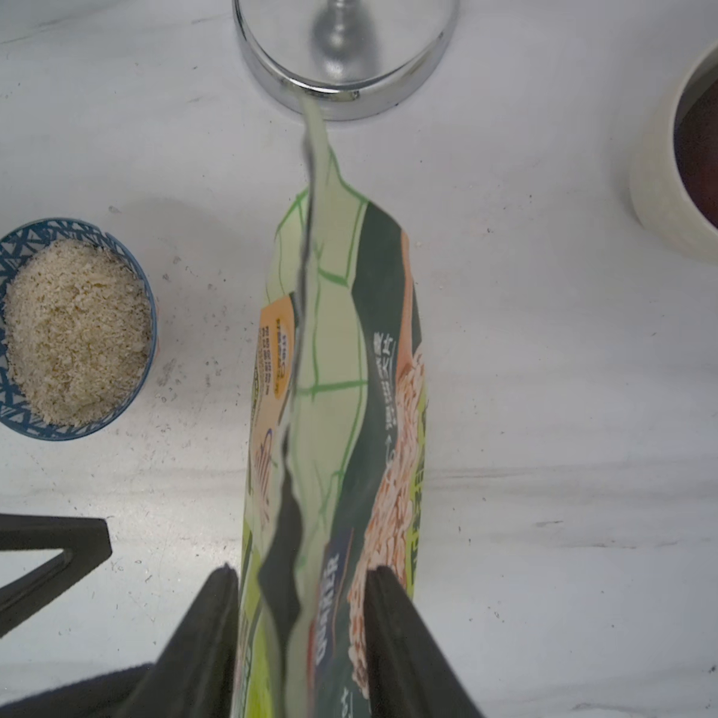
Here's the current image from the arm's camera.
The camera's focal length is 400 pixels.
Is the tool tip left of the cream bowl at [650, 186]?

Yes.

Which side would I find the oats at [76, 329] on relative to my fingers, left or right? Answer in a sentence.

To bring the tool in line with the oats at [76, 329], nudge it left.

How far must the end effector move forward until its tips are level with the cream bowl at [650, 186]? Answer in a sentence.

Along where the gripper points, the separation between its tips and the cream bowl at [650, 186] is 16.9 cm.

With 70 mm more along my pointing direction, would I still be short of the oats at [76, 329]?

Yes.

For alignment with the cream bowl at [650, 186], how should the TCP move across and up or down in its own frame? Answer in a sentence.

The in-plane displacement from the gripper axis to the cream bowl at [650, 186] amounts to 18.4 cm to the right and 7.0 cm up.

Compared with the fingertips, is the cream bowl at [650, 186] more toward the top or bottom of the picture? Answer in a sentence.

The cream bowl at [650, 186] is closer to the top edge than the fingertips.

